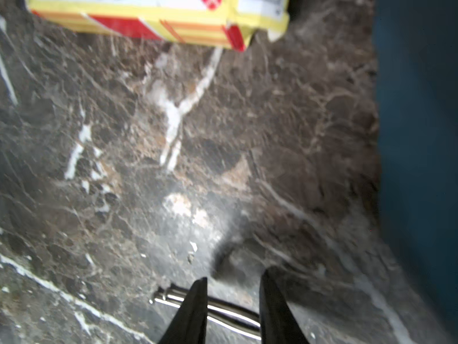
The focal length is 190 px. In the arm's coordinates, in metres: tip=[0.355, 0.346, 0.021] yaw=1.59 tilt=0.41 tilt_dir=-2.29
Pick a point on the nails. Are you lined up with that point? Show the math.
Nails: pixel (226, 313)
Where the gripper would land: (235, 278)
Offset right in the image: about -0.005 m
Offset up in the image: about -0.022 m
Image right, in the arm's axes = (cos(yaw), sin(yaw)) = (cos(1.59), sin(1.59)) = (-0.019, 1.000)
Image up, in the arm's axes = (-sin(yaw), cos(yaw)) = (-1.000, -0.019)
Move = offset right * image right + offset up * image up = -0.005 * (-0.019, 1.000) + (-0.022) * (-1.000, -0.019) = (0.022, -0.005) m
New position = tip + move = (0.355, 0.346) + (0.022, -0.005) = (0.377, 0.341) m
Length of the move = sqrt(0.022^2 + (-0.005)^2) = 0.023 m
Lined up (within 0.02 m)? 0.023 >= 0.02, so no
